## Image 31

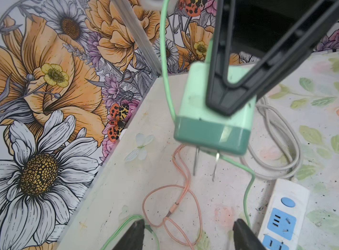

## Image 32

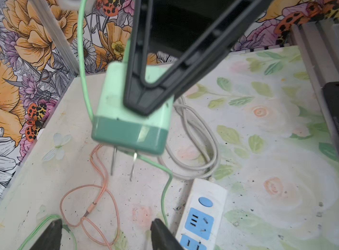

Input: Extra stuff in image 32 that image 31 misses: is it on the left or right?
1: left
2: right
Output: 2
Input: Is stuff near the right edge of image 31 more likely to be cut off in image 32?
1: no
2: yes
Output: 1
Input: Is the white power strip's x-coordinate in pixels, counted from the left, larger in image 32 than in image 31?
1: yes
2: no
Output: 2
